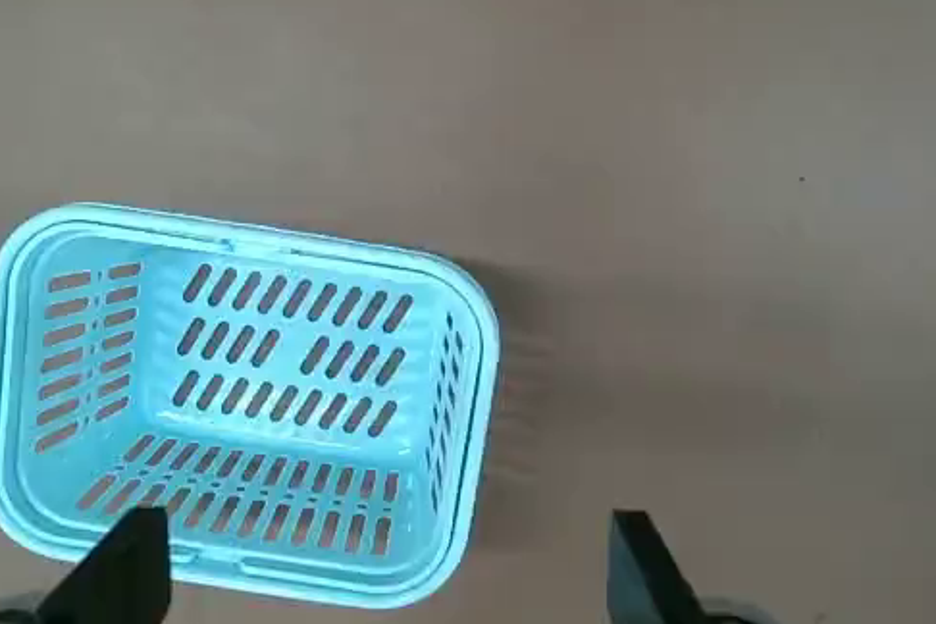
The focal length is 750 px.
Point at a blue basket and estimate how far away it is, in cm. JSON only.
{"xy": [282, 386], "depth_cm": 65.1}
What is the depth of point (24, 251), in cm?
46.4
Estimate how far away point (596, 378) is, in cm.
64.6
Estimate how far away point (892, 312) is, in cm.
63.2
